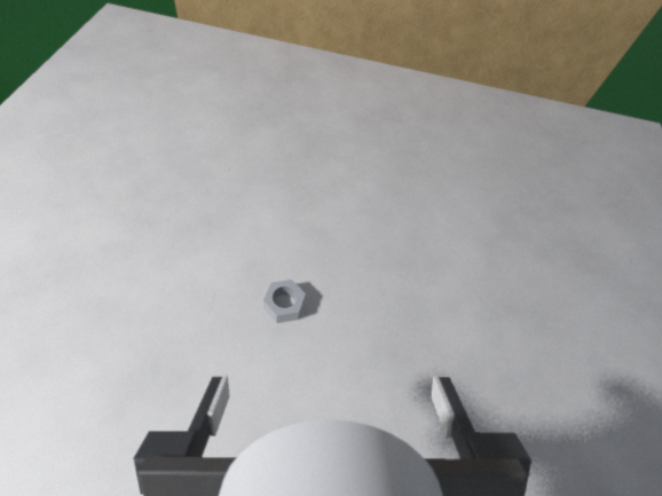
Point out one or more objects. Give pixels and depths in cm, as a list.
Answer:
- nut [286, 291]: 28.9 cm

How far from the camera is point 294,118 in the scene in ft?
1.317

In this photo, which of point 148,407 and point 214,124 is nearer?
point 148,407

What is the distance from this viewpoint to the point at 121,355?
25.6 cm

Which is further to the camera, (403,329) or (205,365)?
(403,329)

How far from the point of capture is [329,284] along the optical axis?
0.303m

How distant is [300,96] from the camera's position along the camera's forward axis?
42.1 centimetres

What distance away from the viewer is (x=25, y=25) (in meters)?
1.466

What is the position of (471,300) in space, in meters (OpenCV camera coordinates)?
(0.107, 0.040, 0.310)

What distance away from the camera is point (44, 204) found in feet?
1.023

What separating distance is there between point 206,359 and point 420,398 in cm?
14.2

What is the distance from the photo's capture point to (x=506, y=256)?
13.31 inches

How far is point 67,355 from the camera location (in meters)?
0.252

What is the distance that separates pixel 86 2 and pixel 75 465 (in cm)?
193.9

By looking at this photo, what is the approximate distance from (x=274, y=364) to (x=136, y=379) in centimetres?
8.6

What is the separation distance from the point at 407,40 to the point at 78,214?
535mm

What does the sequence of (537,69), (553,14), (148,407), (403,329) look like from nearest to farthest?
(148,407), (403,329), (553,14), (537,69)

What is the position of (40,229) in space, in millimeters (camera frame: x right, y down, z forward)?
(-218, -14, 299)
